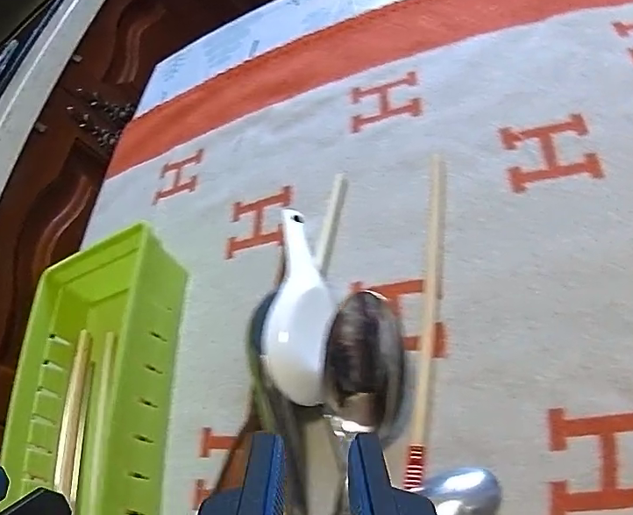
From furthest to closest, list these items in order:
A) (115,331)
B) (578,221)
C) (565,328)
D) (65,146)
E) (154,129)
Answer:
(65,146), (154,129), (115,331), (578,221), (565,328)

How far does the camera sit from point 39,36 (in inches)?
25.79

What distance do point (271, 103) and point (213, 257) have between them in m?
0.132

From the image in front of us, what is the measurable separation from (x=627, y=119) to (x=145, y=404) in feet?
0.969

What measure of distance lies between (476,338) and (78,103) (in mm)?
609

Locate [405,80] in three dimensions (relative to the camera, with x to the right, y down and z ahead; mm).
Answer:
(56, -114, 330)

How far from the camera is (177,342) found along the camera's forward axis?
0.318 m

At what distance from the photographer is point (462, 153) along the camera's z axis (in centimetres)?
27.7

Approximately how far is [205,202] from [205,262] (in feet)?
0.179

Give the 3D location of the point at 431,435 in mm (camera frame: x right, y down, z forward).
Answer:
(48, 73, 210)

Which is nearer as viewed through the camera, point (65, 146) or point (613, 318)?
point (613, 318)

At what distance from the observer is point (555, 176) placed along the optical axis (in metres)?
0.240

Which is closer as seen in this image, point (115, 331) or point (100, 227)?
point (115, 331)

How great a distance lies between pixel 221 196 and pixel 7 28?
2.673 ft

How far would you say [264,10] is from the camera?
507 mm

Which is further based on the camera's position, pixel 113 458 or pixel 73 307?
pixel 73 307

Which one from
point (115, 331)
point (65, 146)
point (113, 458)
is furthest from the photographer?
point (65, 146)

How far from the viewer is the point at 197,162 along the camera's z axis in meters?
0.408

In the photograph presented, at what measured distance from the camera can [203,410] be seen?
0.281 m

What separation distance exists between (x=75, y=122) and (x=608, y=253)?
0.623m

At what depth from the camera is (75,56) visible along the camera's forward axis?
2.104 ft

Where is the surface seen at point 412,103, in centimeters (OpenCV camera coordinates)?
(5.8, -9.4, 31.5)

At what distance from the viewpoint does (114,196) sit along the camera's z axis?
0.459m
